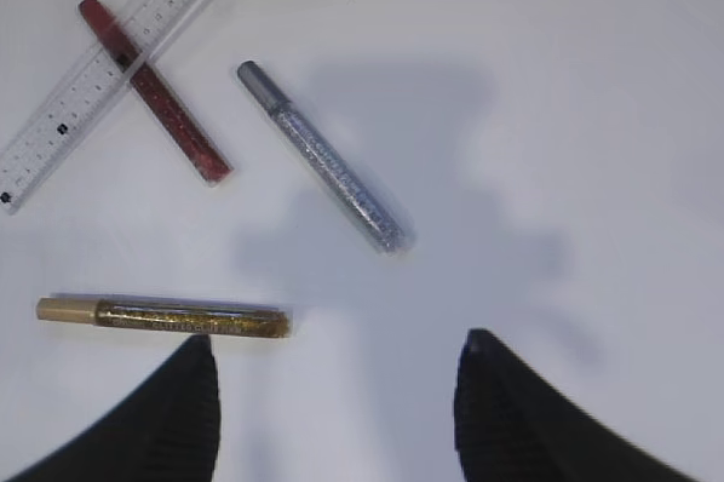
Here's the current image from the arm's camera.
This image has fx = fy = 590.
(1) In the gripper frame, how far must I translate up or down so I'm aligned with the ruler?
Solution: 0.008 meters up
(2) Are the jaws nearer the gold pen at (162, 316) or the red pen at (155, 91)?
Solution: the gold pen
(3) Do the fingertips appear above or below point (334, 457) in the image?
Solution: above
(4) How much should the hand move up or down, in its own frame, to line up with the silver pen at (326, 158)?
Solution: 0.022 meters down
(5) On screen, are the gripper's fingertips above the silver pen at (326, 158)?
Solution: no
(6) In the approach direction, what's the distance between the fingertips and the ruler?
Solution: 0.233 meters
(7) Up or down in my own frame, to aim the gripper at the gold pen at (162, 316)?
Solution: down
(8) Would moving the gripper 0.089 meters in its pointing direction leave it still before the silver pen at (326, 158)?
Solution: yes
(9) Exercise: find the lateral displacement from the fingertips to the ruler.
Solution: 0.126 meters left
